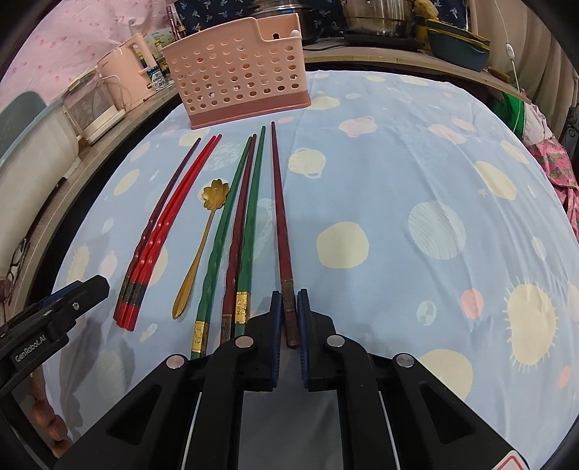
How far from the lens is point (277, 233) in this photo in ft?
0.50

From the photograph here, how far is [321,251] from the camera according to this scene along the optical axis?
14.0 centimetres

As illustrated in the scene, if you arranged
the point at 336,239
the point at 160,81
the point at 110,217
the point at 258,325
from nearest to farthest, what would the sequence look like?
1. the point at 258,325
2. the point at 336,239
3. the point at 110,217
4. the point at 160,81

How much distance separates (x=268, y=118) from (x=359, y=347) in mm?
276

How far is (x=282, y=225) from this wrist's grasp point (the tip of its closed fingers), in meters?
0.05

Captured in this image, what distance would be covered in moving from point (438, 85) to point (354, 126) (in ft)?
1.06

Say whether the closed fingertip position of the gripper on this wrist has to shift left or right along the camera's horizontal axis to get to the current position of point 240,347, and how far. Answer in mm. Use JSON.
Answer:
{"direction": "left", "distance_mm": 19}

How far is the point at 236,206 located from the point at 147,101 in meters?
0.61

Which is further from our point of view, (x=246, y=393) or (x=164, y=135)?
(x=164, y=135)

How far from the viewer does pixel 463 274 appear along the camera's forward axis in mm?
111

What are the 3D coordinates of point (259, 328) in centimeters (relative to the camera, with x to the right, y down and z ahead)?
(-1.3, 3.5, 8.7)

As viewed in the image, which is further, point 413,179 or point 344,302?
point 413,179

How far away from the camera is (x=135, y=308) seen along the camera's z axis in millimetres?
136

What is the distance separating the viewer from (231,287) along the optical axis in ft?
0.44

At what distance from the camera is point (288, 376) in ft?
0.34

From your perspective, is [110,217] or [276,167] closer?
[276,167]

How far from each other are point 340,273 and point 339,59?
0.57 metres

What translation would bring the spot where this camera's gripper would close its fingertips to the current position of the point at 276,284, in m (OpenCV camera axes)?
(-0.010, -0.011, 0.004)

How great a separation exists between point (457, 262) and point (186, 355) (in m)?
0.18

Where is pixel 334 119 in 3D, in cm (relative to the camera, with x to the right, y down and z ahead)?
(5.1, -14.4, 23.0)

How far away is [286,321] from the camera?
0.12m

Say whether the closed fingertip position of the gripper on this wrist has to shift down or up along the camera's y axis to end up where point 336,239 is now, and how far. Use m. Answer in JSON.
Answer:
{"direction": "up", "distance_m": 0.039}

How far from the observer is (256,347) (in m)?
0.07

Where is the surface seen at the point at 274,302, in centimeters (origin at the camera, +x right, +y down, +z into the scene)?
(-0.8, 2.9, 10.7)

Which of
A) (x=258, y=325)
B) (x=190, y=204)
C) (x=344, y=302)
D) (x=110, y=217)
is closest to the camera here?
(x=258, y=325)

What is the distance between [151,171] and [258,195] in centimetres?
18.0

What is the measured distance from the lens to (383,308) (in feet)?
0.37
